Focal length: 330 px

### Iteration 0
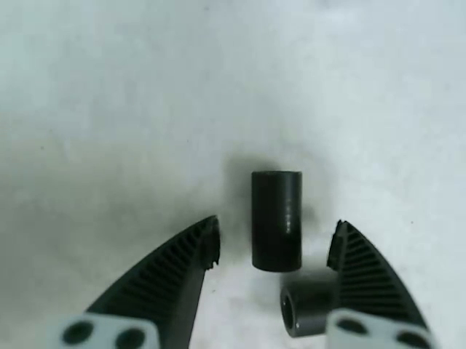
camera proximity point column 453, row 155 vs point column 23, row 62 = Point column 23, row 62.

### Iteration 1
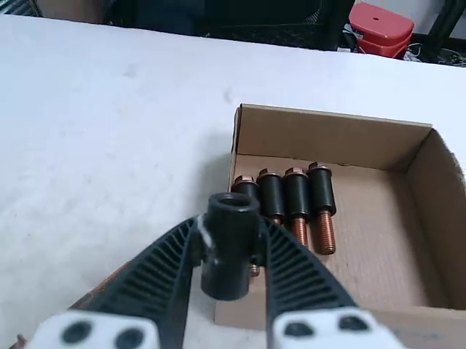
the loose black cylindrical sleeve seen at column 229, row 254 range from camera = 4.8 inches.
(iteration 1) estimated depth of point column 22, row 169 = 10.0 inches.
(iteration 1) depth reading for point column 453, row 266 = 8.2 inches.
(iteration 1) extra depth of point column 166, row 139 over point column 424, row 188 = 1.5 inches.
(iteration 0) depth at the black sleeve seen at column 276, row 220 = 4.8 inches.
